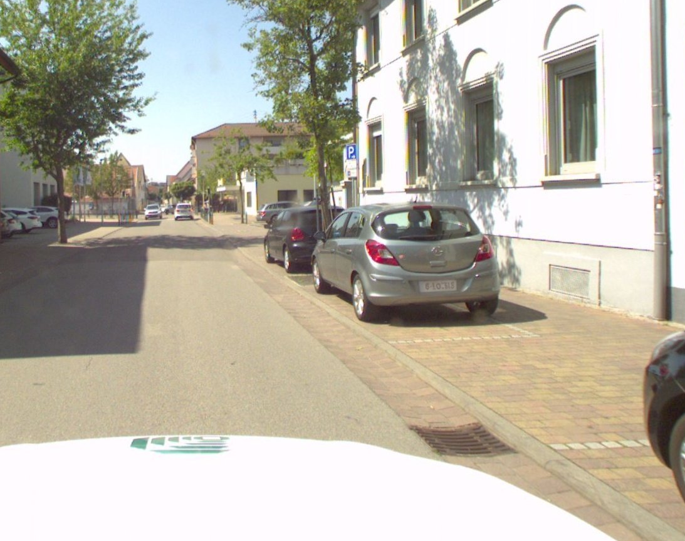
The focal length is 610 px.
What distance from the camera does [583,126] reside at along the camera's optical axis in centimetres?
1018

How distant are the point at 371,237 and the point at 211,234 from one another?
68.4 feet

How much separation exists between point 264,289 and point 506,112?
16.7 feet

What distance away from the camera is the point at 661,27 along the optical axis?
318 inches

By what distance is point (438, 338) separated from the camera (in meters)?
7.50

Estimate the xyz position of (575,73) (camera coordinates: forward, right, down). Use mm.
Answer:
(10175, 3290, -2948)

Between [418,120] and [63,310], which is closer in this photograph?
[63,310]

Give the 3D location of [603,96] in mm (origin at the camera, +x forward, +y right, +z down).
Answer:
(9029, 3231, -2290)

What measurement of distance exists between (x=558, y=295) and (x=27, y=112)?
19863 millimetres

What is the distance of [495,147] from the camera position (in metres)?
11.4

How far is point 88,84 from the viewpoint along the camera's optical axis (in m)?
20.4

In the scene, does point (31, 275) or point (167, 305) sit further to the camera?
point (31, 275)

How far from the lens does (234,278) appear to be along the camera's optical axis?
12.9 m

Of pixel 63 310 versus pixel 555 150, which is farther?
pixel 555 150

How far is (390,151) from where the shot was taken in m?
15.8

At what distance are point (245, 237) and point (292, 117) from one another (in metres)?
13.5

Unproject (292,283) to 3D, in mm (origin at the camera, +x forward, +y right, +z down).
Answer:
(11987, -1044, 235)

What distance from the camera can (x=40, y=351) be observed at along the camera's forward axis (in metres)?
6.70

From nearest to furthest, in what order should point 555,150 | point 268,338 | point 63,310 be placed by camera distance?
point 268,338 → point 63,310 → point 555,150

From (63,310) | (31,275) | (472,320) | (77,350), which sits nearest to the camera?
(77,350)

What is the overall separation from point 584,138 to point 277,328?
547cm

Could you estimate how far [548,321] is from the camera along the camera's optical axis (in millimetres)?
8310

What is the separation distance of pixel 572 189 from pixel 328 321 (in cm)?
401
